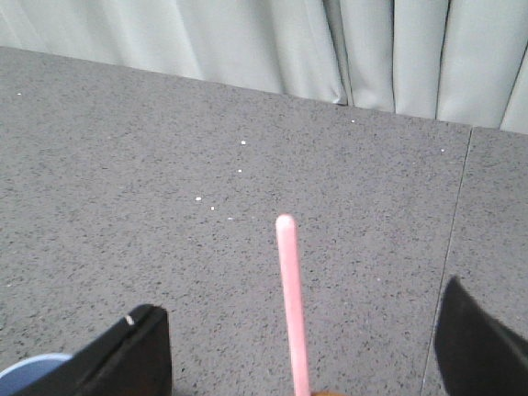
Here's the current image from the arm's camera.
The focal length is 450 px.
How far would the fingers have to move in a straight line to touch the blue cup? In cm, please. Approx. 21.2cm
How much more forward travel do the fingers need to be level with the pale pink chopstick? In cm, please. Approx. 5.9cm
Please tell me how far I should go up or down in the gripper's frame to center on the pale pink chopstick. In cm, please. Up: 0.6cm
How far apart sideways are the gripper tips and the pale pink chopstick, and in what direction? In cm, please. Left: 0.6cm
